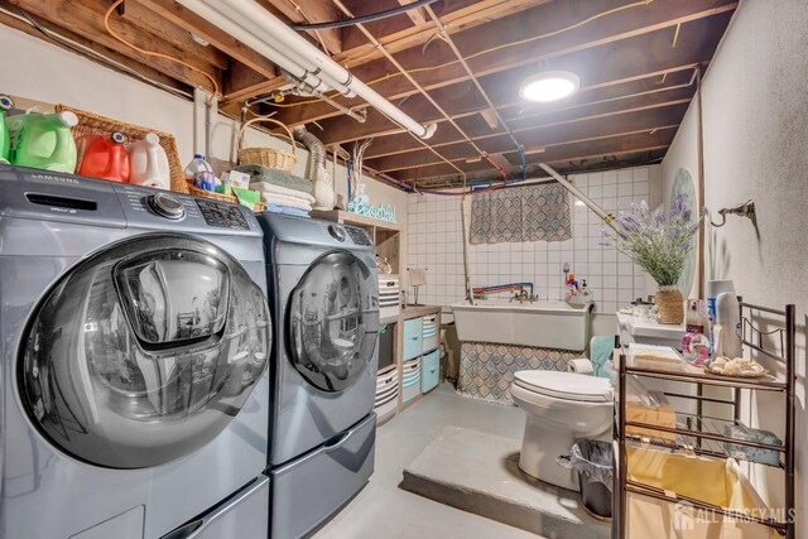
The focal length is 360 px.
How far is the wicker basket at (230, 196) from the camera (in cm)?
175.6
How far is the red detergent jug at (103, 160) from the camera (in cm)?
138.6
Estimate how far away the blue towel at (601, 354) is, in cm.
272.1
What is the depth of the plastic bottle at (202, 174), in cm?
181.2
